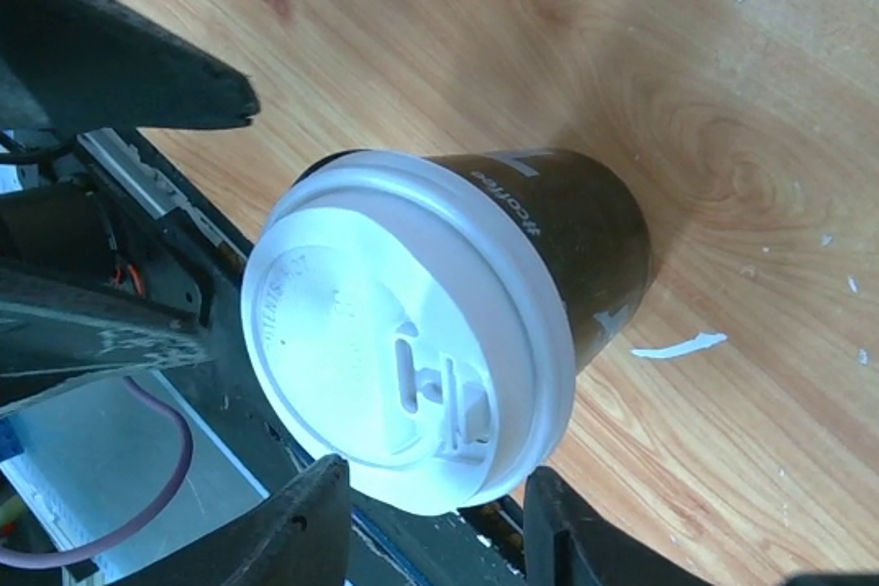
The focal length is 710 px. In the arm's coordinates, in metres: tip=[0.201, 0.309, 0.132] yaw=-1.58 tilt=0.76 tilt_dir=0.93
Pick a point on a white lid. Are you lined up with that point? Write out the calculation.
White lid: pixel (407, 350)
Where the gripper would land if it went straight down: (462, 453)
Offset right in the picture ≈ -0.016 m
Offset up in the picture ≈ 0.020 m
Picture right, in the arm's axes = (cos(yaw), sin(yaw)) = (cos(-1.58), sin(-1.58)) = (-0.009, -1.000)
Picture up, in the arm's axes = (-sin(yaw), cos(yaw)) = (1.000, -0.009)
Move = offset right * picture right + offset up * picture up = -0.016 * (-0.009, -1.000) + 0.020 * (1.000, -0.009) = (0.020, 0.016) m
Goal = tip + move = (0.201, 0.309) + (0.020, 0.016) = (0.221, 0.325) m
Distance to move = sqrt(0.020^2 + 0.016^2) = 0.026 m
Lined up (within 0.02 m)? 0.026 >= 0.02, so no
